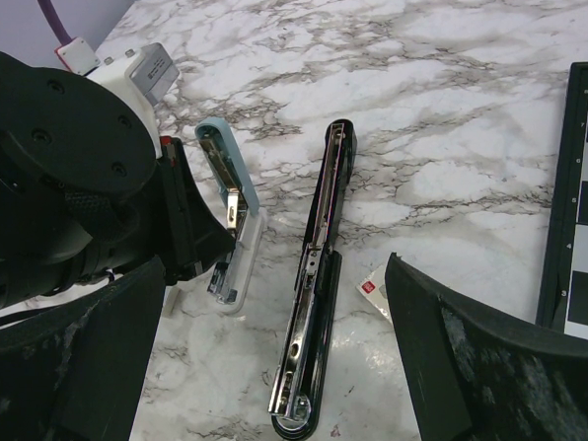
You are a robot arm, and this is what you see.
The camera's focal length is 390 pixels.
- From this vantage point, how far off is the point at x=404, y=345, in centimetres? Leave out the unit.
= 12.8
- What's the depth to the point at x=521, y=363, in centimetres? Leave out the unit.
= 6.3
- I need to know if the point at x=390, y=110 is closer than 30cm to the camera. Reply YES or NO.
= NO
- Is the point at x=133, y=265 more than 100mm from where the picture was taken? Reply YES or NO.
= YES
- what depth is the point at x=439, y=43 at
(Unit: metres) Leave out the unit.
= 0.433
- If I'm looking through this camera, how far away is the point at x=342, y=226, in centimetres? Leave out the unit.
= 36.2
